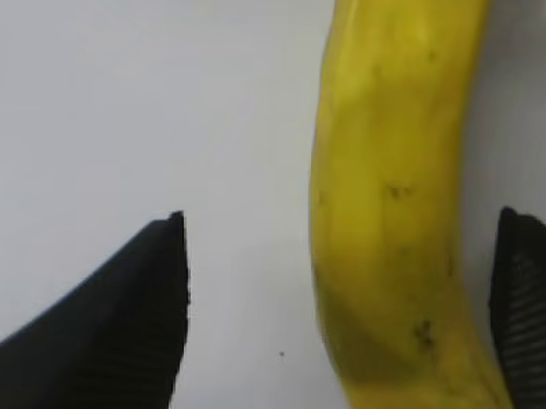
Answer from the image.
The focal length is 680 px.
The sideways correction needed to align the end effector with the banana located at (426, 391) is 18 mm right.
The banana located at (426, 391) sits 142 mm from the camera.
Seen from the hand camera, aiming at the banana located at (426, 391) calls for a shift down.
